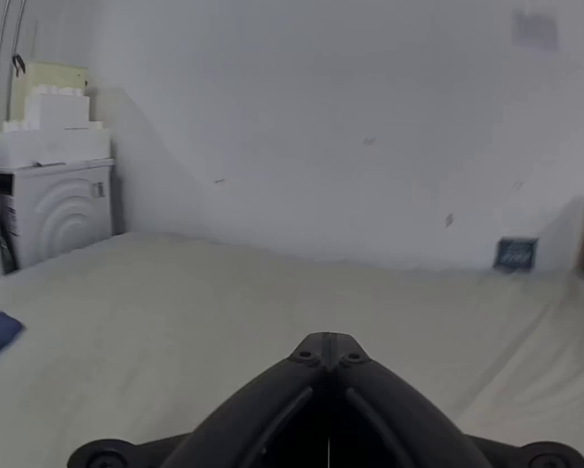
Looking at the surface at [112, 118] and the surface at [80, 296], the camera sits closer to the surface at [80, 296].
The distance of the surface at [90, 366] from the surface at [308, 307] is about 0.56 m.
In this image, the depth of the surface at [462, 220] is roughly 1.13 m.
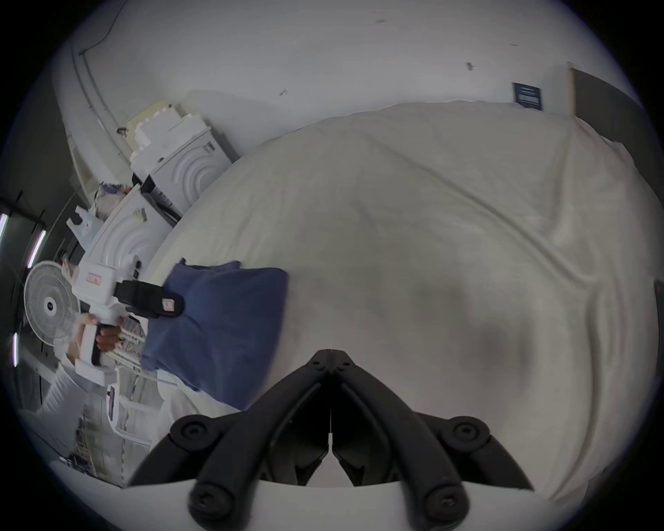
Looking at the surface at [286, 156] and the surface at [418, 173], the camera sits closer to the surface at [418, 173].
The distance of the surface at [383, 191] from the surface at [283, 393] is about 0.29 m.
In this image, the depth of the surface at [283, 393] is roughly 0.06 m.
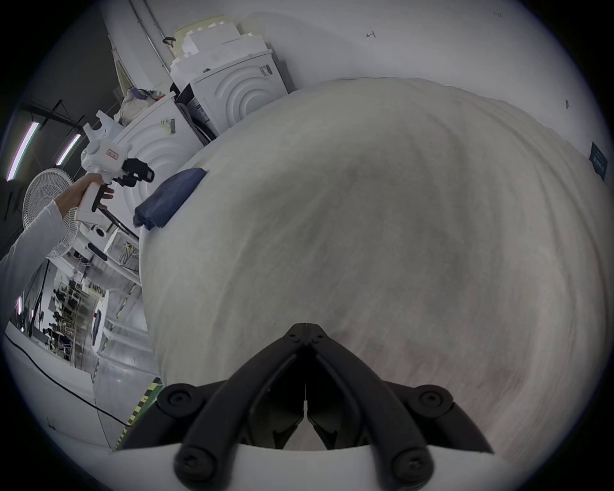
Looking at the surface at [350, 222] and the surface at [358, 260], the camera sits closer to the surface at [358, 260].
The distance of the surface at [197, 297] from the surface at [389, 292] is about 0.19 m.
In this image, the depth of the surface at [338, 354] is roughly 0.07 m.
